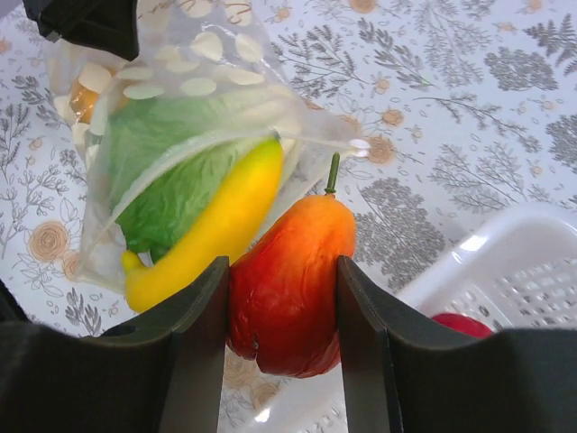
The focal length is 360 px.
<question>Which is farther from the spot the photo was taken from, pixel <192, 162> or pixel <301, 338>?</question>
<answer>pixel <192, 162></answer>
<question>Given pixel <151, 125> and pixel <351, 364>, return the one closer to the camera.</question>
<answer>pixel <351, 364></answer>
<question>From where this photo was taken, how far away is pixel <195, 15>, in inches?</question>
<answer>12</answer>
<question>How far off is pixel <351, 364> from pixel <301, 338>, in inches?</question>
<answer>1</answer>
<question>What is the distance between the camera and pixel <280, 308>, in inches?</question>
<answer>5</answer>
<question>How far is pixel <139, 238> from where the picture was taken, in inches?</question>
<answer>10</answer>
